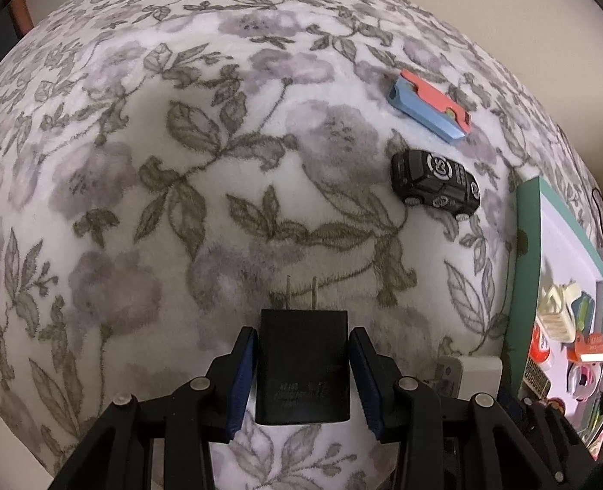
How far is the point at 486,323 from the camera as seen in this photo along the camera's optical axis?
0.153 m

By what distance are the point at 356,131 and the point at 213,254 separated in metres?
0.120

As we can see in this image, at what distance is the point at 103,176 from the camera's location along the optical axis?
12.8 cm

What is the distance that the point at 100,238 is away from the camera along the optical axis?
4.75 inches

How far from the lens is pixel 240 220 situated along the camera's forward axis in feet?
0.452

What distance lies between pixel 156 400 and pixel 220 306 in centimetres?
6.3

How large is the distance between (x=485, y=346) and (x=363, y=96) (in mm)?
207

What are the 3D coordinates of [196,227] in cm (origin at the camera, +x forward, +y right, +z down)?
(13.2, -5.5, -1.0)

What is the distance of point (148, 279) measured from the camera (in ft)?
0.399

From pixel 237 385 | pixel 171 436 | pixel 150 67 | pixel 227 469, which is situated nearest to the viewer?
pixel 171 436

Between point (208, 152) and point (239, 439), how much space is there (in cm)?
16.3

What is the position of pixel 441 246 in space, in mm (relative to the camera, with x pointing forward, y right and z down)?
(158, 92, 0)

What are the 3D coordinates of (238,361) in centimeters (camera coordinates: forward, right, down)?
(8.5, -2.3, 4.1)

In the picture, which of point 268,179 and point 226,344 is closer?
point 226,344

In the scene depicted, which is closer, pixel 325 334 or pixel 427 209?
pixel 325 334

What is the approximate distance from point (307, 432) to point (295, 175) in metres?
0.144

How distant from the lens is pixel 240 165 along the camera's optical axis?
0.475 ft

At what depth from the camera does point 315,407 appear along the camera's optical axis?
0.096 meters

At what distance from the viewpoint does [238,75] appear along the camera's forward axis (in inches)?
6.35

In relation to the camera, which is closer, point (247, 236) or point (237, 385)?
point (237, 385)

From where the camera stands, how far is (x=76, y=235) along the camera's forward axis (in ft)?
0.385

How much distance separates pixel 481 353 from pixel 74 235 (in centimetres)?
28.3

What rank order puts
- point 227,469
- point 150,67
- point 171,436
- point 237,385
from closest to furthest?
point 171,436 < point 237,385 < point 227,469 < point 150,67
